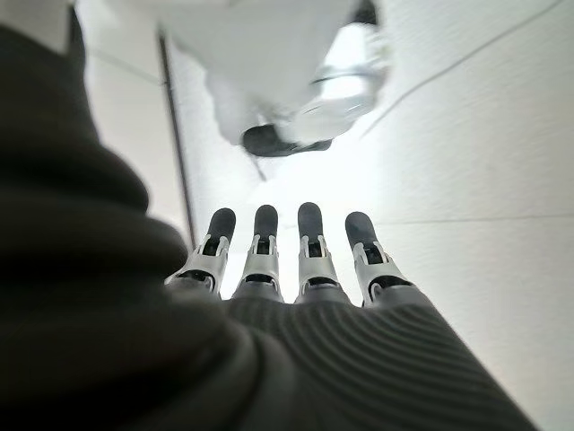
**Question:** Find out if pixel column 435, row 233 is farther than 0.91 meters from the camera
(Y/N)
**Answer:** N

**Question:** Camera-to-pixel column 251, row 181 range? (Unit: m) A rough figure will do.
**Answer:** Roughly 0.55 meters

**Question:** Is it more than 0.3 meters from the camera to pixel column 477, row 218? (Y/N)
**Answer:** Y

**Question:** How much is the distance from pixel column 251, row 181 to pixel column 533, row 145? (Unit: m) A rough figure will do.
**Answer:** Roughly 0.55 meters

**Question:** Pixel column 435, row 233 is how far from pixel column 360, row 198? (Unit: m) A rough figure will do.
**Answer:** Roughly 0.17 meters

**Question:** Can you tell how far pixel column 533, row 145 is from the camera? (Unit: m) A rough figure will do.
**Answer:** Roughly 0.50 meters

